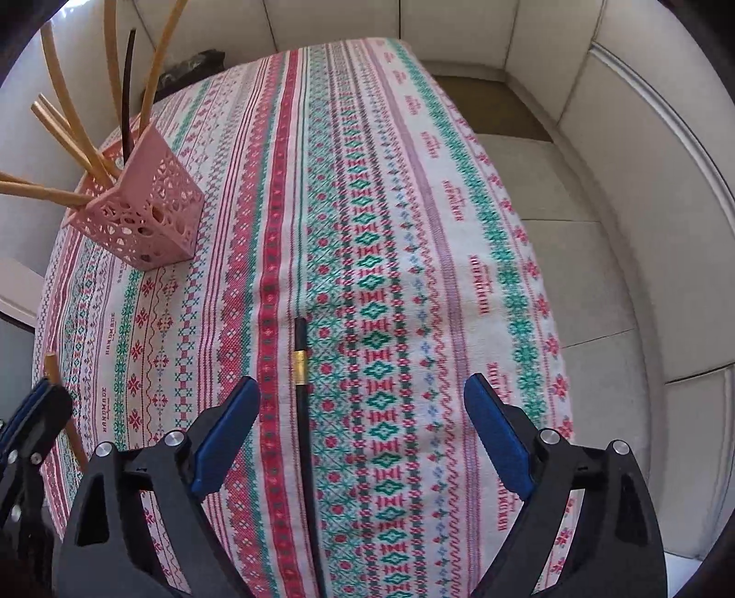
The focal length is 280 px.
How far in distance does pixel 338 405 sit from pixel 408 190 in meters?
0.159

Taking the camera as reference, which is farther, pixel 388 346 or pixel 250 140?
pixel 250 140

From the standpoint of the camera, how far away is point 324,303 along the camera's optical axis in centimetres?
17.3

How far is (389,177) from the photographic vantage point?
0.208 m

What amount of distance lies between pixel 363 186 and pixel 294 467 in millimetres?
201

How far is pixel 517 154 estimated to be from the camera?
2.025ft

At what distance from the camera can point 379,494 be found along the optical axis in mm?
134

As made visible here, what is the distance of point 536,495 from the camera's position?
48 mm

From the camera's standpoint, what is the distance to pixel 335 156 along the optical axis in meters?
0.221

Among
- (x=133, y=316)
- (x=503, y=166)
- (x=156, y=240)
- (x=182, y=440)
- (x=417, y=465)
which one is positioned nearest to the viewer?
(x=182, y=440)

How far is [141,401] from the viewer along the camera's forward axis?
0.159m

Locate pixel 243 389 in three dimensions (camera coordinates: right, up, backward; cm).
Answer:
(-4.6, -3.3, -9.8)

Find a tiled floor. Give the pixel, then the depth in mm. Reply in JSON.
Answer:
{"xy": [597, 276], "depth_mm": 489}

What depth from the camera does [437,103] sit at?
24.1 centimetres

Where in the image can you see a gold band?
(301, 368)

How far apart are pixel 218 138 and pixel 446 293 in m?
0.289

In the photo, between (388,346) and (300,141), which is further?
(300,141)

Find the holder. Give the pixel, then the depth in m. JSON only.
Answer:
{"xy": [143, 216], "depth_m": 0.136}

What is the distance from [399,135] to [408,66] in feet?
0.549

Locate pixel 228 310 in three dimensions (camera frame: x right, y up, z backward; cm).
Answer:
(-9.3, -0.5, -18.0)
